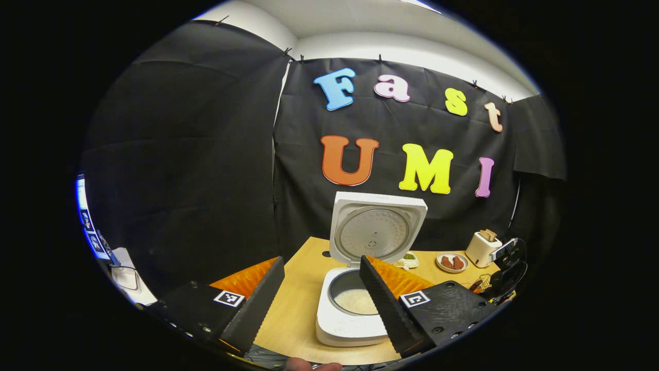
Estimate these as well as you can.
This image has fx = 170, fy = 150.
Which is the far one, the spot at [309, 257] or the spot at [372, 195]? The spot at [309, 257] is more distant.
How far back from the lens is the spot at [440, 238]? It's about 826 millimetres away.
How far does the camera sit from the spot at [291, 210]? Roughly 970 millimetres from the viewpoint.
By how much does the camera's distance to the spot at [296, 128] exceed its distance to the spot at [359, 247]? About 485 millimetres.
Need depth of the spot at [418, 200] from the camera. Maybe 355 millimetres.
